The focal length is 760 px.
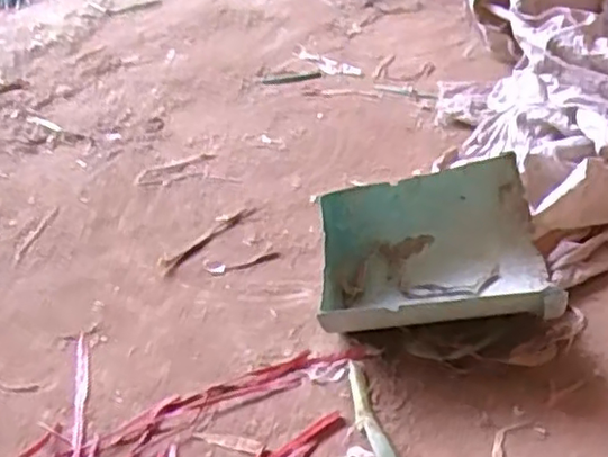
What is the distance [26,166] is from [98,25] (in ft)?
2.98

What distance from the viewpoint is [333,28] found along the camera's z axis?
228.2cm

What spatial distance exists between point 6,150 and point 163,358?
35.29 inches

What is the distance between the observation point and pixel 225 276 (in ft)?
4.39

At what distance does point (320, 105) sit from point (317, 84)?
12.3 centimetres

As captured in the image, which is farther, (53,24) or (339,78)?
(53,24)

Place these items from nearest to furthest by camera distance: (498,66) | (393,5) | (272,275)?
(272,275) → (498,66) → (393,5)

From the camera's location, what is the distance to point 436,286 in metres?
1.20

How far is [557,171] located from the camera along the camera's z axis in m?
1.39

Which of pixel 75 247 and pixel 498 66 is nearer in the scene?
pixel 75 247

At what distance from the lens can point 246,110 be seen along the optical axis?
6.167 ft

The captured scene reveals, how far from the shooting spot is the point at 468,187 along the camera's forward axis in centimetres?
126.2

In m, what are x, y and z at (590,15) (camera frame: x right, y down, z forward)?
(0.578, -0.430, 1.505)

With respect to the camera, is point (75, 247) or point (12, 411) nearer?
point (12, 411)

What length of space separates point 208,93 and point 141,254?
2.300 feet

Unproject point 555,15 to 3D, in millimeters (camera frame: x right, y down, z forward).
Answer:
(510, -432, 1514)

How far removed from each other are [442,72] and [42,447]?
1.34m

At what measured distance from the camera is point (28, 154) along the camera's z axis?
1.79m

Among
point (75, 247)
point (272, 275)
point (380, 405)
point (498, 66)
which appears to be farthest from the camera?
point (498, 66)

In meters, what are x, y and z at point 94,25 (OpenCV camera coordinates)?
(-0.671, -0.653, 2.479)

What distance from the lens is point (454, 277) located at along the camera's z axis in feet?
4.00

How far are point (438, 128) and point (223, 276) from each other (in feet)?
2.11

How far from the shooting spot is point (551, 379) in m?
1.04
